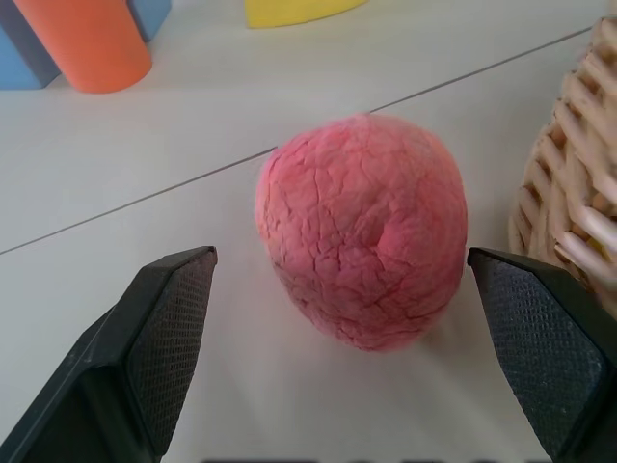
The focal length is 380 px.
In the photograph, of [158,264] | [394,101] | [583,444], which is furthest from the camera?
[394,101]

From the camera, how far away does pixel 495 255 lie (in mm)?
93

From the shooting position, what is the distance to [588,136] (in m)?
0.09

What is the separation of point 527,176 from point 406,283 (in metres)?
0.07

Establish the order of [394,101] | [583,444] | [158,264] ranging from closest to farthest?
[583,444] → [158,264] → [394,101]

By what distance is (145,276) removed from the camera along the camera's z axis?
0.08m

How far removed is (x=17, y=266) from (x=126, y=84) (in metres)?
0.14

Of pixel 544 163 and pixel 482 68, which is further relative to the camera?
pixel 482 68

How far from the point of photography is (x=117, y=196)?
0.593ft

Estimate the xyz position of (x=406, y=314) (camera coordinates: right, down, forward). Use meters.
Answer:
(0.023, 0.019, 0.089)

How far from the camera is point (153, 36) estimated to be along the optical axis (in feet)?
0.90

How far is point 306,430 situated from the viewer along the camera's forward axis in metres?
0.11

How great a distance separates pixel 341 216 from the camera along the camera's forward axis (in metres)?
0.08

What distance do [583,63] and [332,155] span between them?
2.62 inches

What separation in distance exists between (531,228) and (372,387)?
68mm

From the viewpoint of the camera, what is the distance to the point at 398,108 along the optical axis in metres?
0.20

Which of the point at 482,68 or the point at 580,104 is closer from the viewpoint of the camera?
the point at 580,104

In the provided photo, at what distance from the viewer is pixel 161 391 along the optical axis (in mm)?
68

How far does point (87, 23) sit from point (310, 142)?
0.19m

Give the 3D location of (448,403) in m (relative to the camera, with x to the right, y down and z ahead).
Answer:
(0.039, 0.048, 0.106)

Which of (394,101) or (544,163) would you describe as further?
(394,101)

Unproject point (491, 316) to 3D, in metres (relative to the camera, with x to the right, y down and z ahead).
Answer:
(0.044, 0.020, 0.091)
